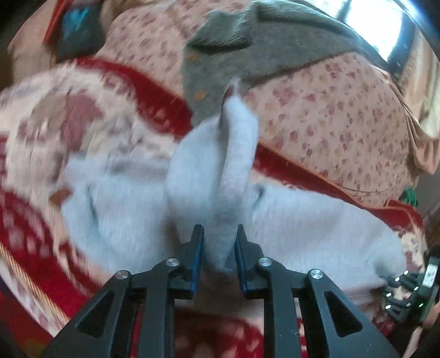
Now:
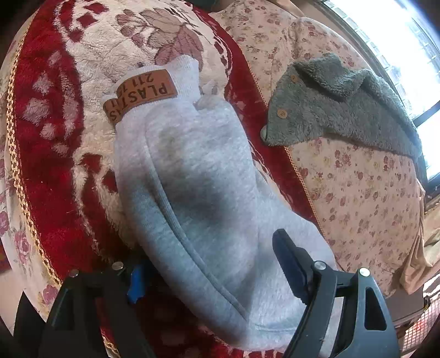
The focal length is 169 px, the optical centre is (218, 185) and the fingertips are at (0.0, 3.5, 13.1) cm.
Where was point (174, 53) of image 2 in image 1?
[73, 124]
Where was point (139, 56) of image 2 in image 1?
[50, 147]
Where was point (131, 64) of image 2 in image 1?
[49, 159]
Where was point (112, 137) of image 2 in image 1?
[65, 220]
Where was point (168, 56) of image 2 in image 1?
[70, 131]
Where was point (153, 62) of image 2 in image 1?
[62, 144]
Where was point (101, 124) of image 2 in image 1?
[57, 216]
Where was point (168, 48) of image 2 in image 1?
[66, 125]
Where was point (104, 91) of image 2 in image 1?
[46, 192]
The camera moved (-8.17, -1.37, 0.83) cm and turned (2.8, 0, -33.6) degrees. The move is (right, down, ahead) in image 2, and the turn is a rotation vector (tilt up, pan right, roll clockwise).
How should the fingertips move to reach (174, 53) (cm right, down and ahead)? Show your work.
Match in image 1: (73, 124)
Lens distortion: too large to triangulate
Estimated depth ~ 19.1 cm
Right of the camera ~ -6.6 cm
Down from the camera ~ -19.8 cm
From the fingertips = (right, down, depth) - fingertips = (-6.6, -19.8, 19.1) - (0.0, 3.5, 13.1) = (-6.6, -23.3, 6.0) cm
Between the fingers? no
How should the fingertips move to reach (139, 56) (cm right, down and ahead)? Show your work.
Match in image 1: (50, 147)
Lens distortion: too large to triangulate
Estimated depth ~ 14.9 cm
Right of the camera ~ -10.0 cm
Down from the camera ~ -16.2 cm
From the fingertips = (right, down, depth) - fingertips = (-10.0, -16.2, 14.9) - (0.0, 3.5, 13.1) = (-10.0, -19.7, 1.8) cm
Between the fingers? no
